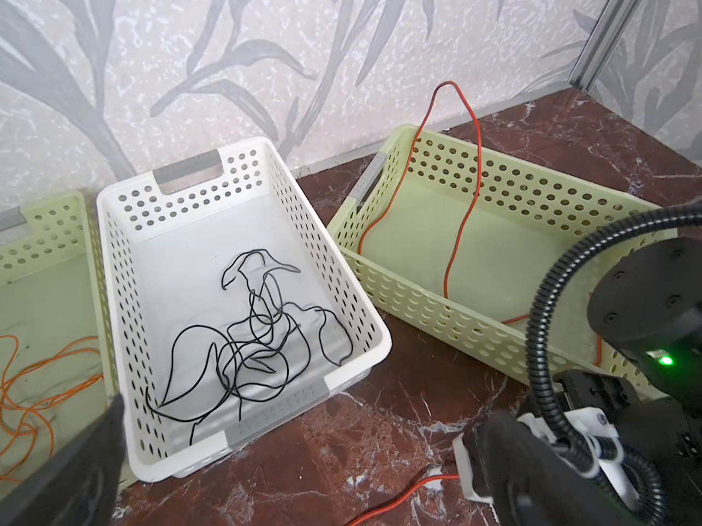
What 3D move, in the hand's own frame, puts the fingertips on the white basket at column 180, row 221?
Left by 6.1 inches; down by 4.9 inches; forward by 14.6 inches.
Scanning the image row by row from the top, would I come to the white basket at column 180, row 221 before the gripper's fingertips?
Yes.
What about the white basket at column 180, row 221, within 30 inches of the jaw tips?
Yes.
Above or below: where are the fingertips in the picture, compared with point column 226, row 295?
Below.
